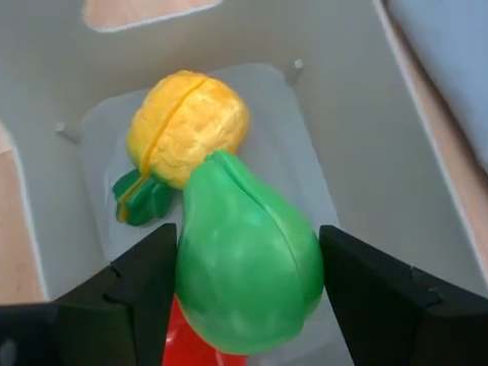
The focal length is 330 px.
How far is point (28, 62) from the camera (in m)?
0.12
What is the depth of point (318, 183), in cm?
17.4
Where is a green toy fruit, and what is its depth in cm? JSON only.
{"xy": [248, 280], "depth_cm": 8.9}
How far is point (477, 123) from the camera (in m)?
0.17
